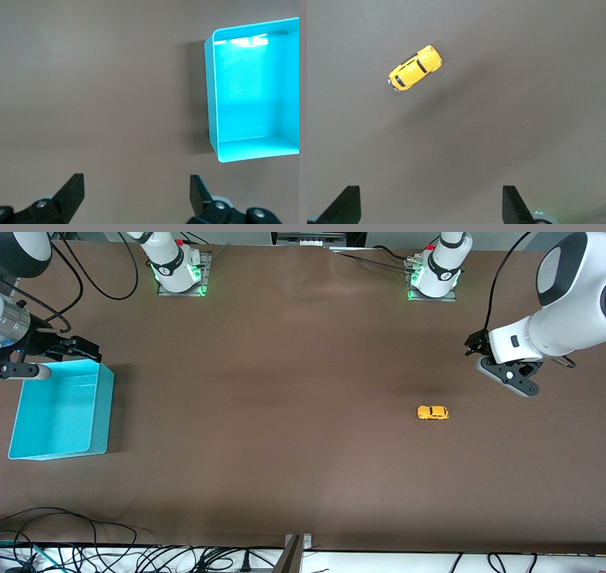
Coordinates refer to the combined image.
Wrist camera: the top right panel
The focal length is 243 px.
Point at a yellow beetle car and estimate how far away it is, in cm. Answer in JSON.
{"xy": [415, 68], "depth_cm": 44.6}
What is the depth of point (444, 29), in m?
0.459
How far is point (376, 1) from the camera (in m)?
0.430
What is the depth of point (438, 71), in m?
0.483
